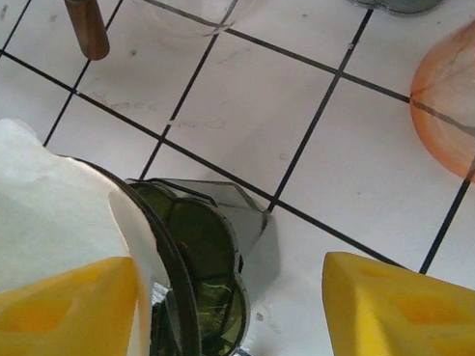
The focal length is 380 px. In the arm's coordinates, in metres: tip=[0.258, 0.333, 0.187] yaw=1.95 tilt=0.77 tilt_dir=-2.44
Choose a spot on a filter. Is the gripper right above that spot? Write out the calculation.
Filter: pixel (16, 207)
Where the gripper would land: (303, 247)
Gap right in the image: about -0.062 m
Gap up in the image: about 0.018 m
Image right, in the arm's axes = (cos(yaw), sin(yaw)) = (cos(1.95), sin(1.95)) = (-0.370, 0.929)
Image up, in the arm's axes = (-sin(yaw), cos(yaw)) = (-0.929, -0.370)
Move = gap right * image right + gap up * image up = -0.062 * (-0.370, 0.929) + 0.018 * (-0.929, -0.370) = (0.006, -0.064) m
New position = tip + move = (0.258, 0.333) + (0.006, -0.064) = (0.264, 0.269) m
Distance to move = sqrt(0.006^2 + (-0.064)^2) = 0.064 m
Lined up (within 0.02 m)? 0.064 >= 0.02, so no
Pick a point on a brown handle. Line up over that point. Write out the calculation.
Brown handle: pixel (87, 26)
Where the gripper would land: (303, 247)
Gap right in the image: about -0.126 m
Gap up in the image: about 0.148 m
Image right, in the arm's axes = (cos(yaw), sin(yaw)) = (cos(1.95), sin(1.95)) = (-0.370, 0.929)
Image up, in the arm's axes = (-sin(yaw), cos(yaw)) = (-0.929, -0.370)
Move = gap right * image right + gap up * image up = -0.126 * (-0.370, 0.929) + 0.148 * (-0.929, -0.370) = (-0.091, -0.172) m
New position = tip + move = (0.258, 0.333) + (-0.091, -0.172) = (0.167, 0.161) m
Distance to move = sqrt((-0.091)^2 + (-0.172)^2) = 0.195 m
Lined up to begin with (within 0.02 m)? 0.195 >= 0.02, so no
